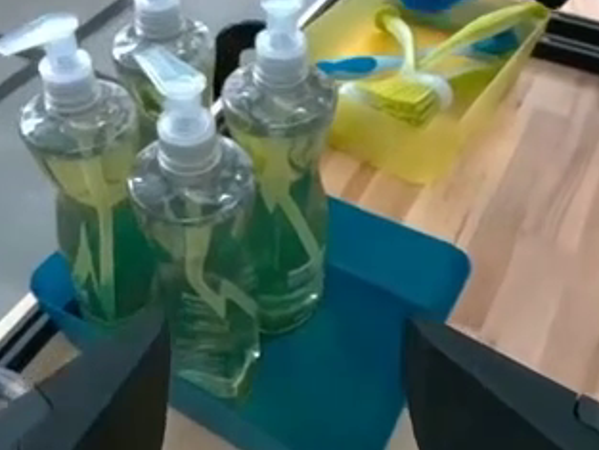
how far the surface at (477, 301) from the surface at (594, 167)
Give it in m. 0.205 metres
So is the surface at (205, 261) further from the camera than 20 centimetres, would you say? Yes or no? Yes
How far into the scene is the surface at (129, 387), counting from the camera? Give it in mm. 74 millimetres
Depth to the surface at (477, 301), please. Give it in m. 0.494 metres
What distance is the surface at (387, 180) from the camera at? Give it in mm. 578 millimetres
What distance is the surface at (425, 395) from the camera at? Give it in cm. 9.6 centimetres
